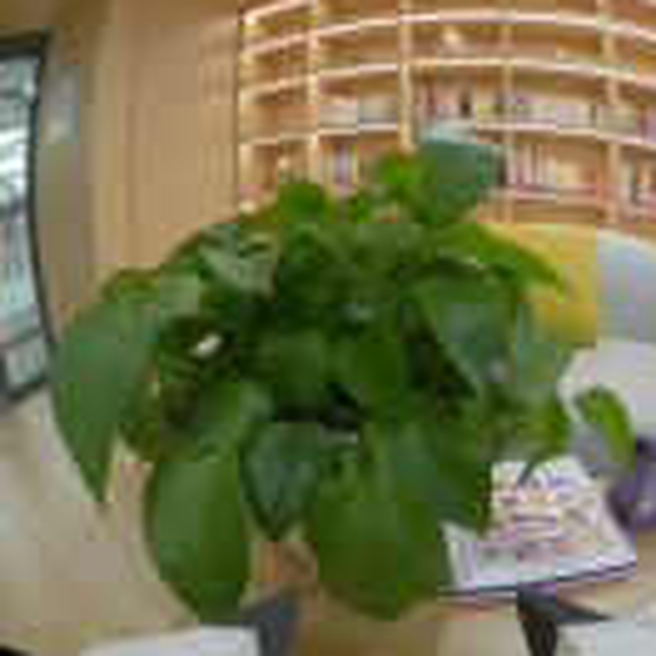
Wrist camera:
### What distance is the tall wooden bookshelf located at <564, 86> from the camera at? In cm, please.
195.9 cm.

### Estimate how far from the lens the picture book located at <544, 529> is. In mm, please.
362 mm.

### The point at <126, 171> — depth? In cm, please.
185.2 cm.

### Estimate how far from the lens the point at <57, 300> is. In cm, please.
207.0 cm.

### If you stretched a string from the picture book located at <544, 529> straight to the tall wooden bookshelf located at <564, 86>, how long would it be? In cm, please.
254.3 cm.

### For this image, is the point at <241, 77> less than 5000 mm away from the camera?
Yes.

